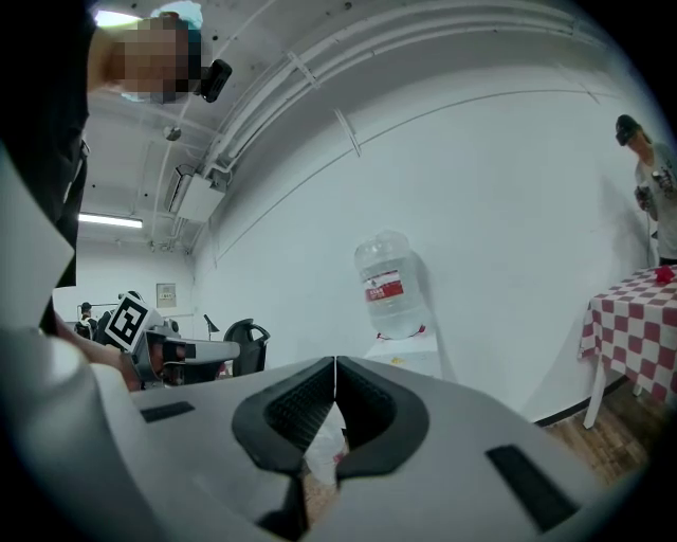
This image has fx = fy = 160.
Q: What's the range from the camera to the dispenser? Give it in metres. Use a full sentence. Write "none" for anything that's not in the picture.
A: From where the picture was taken, the dispenser is about 0.515 meters away.
